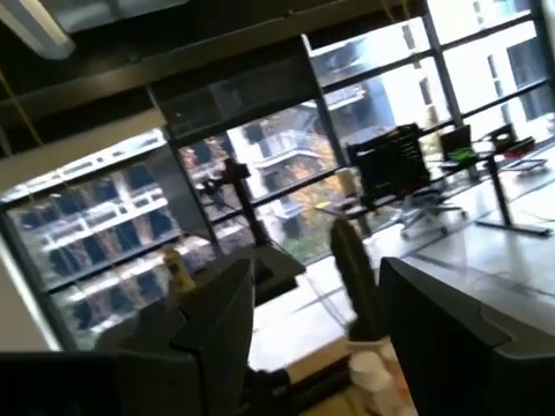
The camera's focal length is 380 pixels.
Tell which is farther away: the point at (419, 75) or the point at (494, 295). The point at (419, 75).
From where this photo was taken, how far away is the point at (413, 72)? The depth is 4.17m.
Next, the distance between the point at (493, 138) and the point at (494, 295). Around 1.15m.
Looking at this photo, what's the depth of the point at (363, 112)? Looks like 4.08m.
Length of the straight line joining the point at (368, 21) and the point at (363, 112)? They're about 0.97m apart.
Pick the farther one: the point at (368, 21) or the point at (493, 138). The point at (368, 21) is farther.
Estimate the distance between the camera and the point at (259, 183). Looks like 3.91m.
